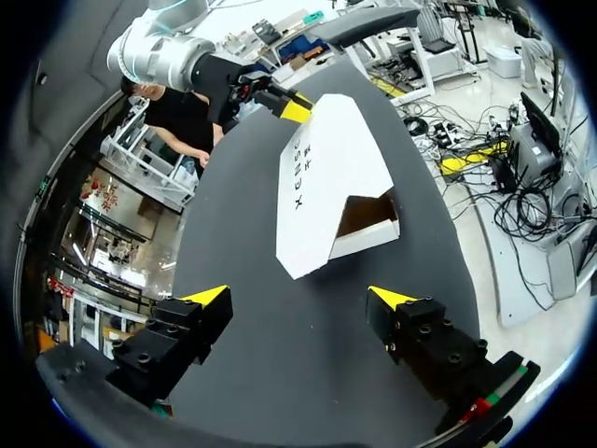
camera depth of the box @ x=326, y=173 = 0.184m.
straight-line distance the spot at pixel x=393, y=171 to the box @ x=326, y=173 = 0.111m.
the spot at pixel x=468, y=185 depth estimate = 0.729m.
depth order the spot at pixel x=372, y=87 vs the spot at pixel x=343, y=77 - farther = The spot at pixel x=343, y=77.
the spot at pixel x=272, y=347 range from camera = 0.225m.
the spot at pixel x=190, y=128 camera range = 1.033m.
